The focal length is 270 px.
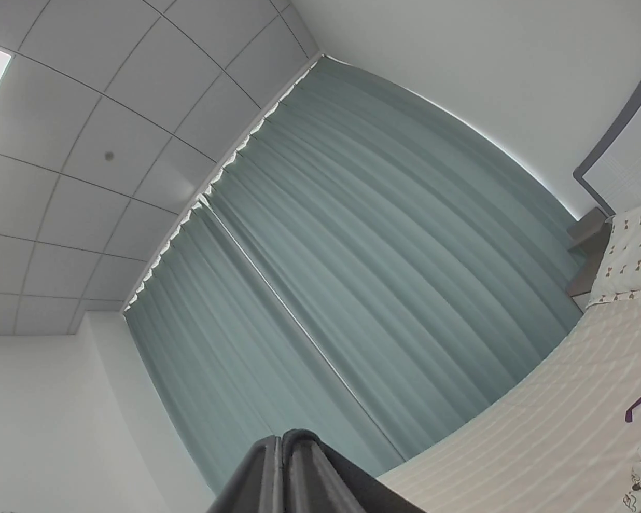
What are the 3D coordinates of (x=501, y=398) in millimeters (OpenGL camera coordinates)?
(817, -576, -974)

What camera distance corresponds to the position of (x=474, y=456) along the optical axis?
72.8 cm

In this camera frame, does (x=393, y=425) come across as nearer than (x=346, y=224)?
Yes

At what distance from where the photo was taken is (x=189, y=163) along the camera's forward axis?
6.693 ft

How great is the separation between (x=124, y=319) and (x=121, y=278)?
55.7 cm

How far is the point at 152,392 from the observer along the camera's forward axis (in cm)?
203.2

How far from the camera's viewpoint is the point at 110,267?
2057 millimetres

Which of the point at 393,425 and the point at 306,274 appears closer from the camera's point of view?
the point at 393,425

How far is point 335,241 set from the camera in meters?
1.769

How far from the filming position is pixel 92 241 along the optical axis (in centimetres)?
176.8

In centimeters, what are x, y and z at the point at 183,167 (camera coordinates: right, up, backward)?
(-109.9, 77.3, -202.7)

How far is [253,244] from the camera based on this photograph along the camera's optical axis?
6.546 feet

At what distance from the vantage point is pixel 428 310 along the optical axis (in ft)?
4.898

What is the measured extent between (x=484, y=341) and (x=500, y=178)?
0.948 m

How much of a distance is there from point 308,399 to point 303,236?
1.093m

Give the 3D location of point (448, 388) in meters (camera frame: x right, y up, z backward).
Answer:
(0.750, -0.712, -1.356)

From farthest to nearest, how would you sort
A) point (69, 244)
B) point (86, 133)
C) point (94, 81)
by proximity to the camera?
point (69, 244) → point (86, 133) → point (94, 81)

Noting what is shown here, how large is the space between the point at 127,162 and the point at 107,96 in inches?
20.29

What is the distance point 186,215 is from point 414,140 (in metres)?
1.976

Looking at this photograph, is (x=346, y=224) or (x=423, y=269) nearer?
(x=423, y=269)

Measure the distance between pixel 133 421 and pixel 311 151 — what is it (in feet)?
8.704

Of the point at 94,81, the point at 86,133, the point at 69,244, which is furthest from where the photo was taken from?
the point at 69,244

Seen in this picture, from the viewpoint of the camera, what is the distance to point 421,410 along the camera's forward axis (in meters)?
1.375
